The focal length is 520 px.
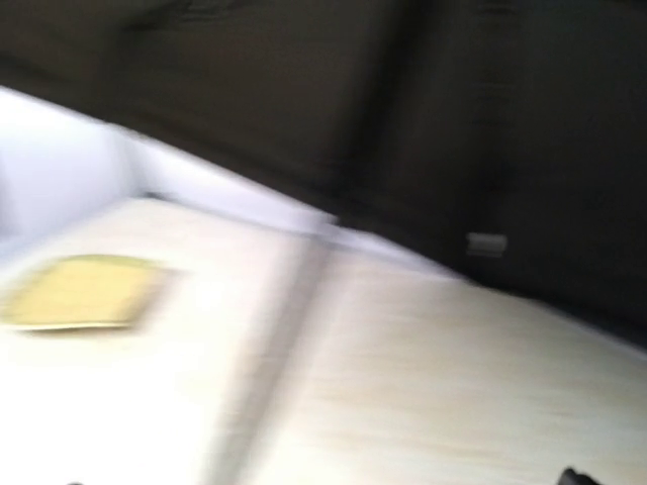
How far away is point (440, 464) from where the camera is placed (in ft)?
1.154

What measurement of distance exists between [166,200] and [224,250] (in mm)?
292

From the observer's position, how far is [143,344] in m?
0.543

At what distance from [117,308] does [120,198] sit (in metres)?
0.447

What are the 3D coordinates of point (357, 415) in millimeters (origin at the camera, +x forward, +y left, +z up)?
(409, -32, -141)

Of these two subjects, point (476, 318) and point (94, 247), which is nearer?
point (476, 318)

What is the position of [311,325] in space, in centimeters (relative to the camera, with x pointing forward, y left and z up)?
(52.8, 0.7, -8.6)

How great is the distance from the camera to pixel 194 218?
33.02 inches

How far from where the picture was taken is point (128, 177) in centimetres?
98.3

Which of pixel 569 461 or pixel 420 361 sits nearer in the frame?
pixel 569 461

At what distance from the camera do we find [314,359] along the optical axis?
48.0 cm

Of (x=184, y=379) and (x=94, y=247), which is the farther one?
(x=94, y=247)

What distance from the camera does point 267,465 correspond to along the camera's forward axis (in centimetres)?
37.6

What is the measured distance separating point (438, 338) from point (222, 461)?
22.5 cm

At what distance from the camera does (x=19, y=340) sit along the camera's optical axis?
58.3 centimetres

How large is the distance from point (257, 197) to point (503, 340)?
46.2 cm

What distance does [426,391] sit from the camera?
420 millimetres

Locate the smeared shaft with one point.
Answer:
(268,354)
